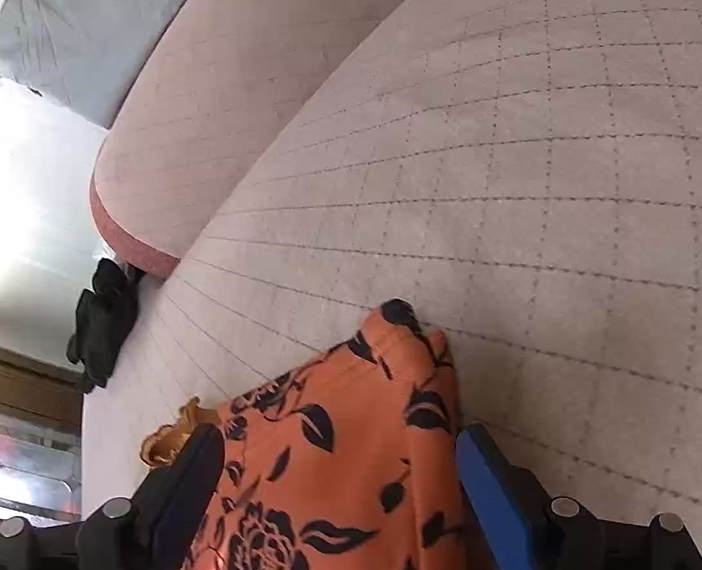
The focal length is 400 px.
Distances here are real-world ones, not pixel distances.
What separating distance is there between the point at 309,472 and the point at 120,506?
0.392ft

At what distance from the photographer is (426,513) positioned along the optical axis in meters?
0.117

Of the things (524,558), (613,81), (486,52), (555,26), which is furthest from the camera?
(486,52)

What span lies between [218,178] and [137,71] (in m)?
0.250

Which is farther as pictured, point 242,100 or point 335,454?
point 242,100

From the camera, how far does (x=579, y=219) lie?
148mm

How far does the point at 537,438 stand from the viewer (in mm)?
129

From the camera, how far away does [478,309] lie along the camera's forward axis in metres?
0.172

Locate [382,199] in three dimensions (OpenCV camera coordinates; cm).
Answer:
(2.0, -5.5, 25.2)

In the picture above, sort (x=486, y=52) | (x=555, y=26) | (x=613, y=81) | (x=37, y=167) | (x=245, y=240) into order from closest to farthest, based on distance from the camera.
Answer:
(x=613, y=81)
(x=555, y=26)
(x=486, y=52)
(x=245, y=240)
(x=37, y=167)

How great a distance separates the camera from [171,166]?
502mm

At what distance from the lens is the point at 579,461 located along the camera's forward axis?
11.4 cm

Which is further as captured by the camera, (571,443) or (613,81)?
(613,81)

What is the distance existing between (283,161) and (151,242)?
31.0 centimetres

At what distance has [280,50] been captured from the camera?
404 mm

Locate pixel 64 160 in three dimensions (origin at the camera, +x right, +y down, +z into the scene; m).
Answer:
(-0.649, -0.303, 0.708)

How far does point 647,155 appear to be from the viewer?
0.129 m

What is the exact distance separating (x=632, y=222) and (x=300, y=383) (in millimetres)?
179

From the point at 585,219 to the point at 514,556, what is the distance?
0.134 meters

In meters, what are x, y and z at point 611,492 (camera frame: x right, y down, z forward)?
(0.090, 0.068, 0.100)

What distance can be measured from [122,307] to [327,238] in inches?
20.50

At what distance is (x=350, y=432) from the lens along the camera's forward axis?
0.540 feet

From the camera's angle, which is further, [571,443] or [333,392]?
[333,392]
